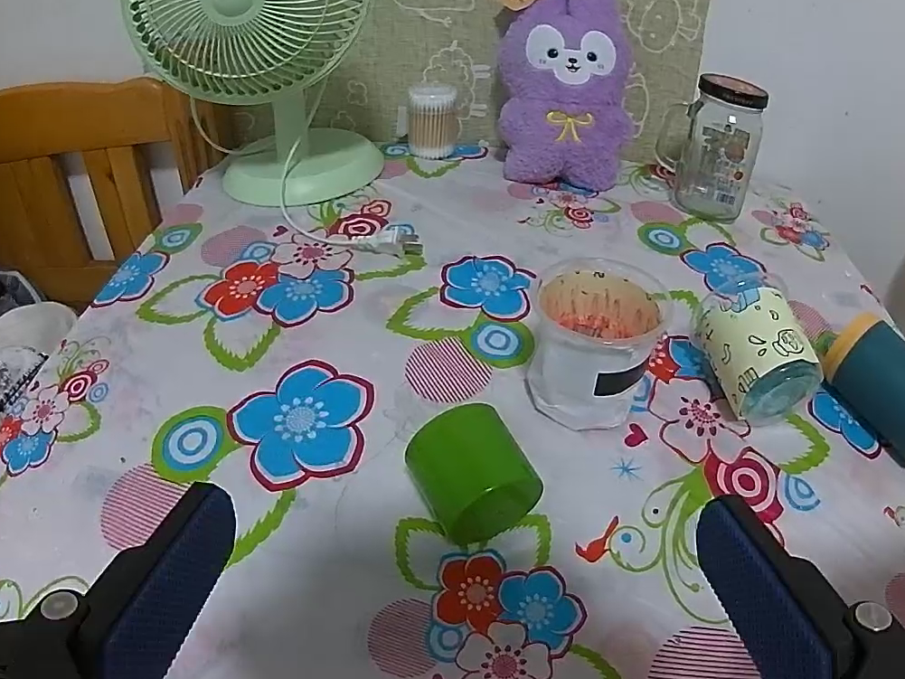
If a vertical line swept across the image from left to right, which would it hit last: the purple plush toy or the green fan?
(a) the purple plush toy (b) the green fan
a
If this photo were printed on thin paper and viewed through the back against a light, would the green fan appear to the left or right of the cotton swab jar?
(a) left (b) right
b
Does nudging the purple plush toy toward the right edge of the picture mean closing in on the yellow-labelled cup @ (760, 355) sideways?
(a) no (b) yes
b
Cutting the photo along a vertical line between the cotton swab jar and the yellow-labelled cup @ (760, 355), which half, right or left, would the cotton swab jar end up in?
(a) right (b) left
b
